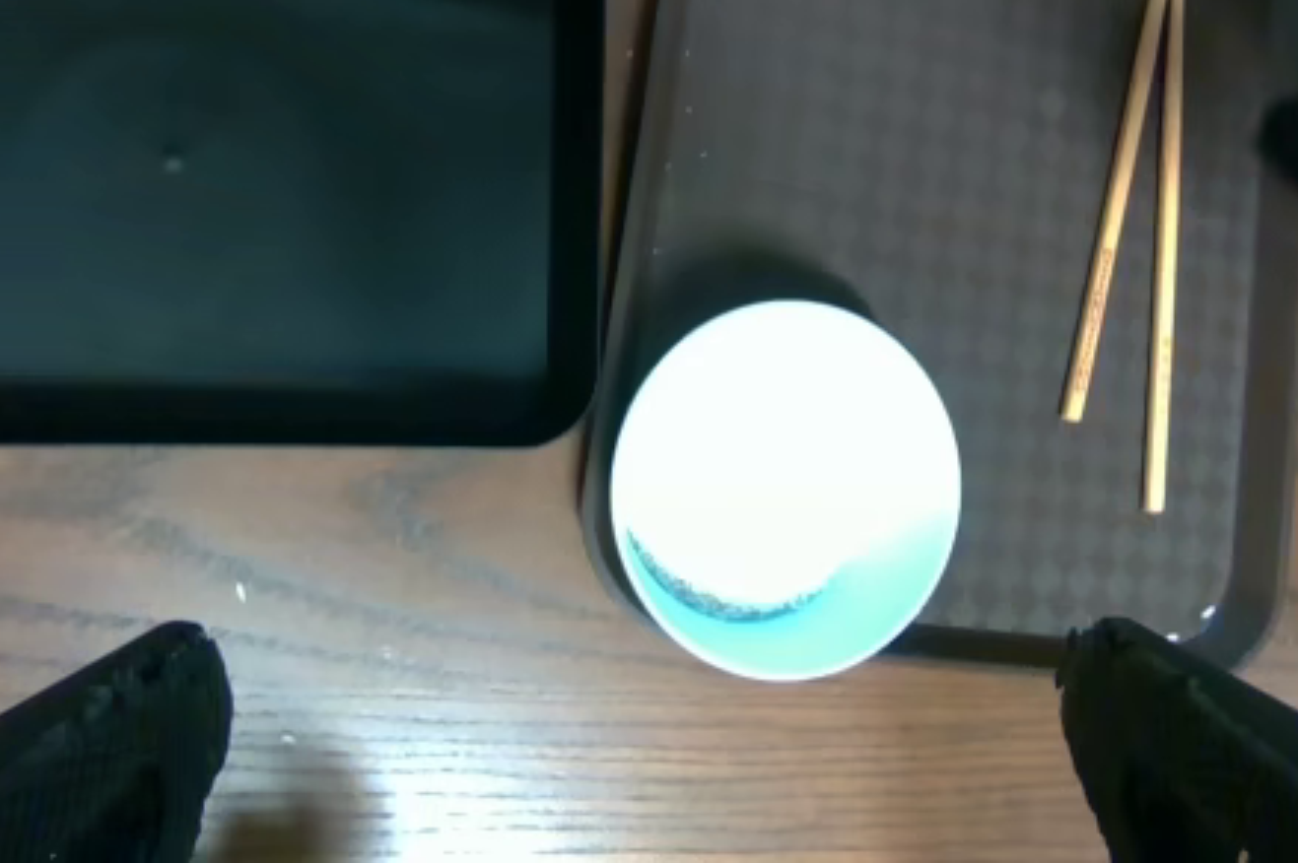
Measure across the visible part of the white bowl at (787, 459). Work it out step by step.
Actual span ≈ 12.3 cm
Edge pixels: (785, 302), (785, 678)
Span in the image = 678 - 302 = 376 px
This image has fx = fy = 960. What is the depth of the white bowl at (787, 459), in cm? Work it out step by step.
Distance = focal length · actual span / span in the image = 960 · 12.3 / 376 = 31.4 cm
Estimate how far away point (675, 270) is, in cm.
34.8
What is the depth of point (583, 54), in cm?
33.1
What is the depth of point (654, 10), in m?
0.35
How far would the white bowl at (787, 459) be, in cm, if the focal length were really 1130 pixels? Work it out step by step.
Distance = focal length · actual span / span in the image = 1130 · 12.3 / 376 = 37.0 cm
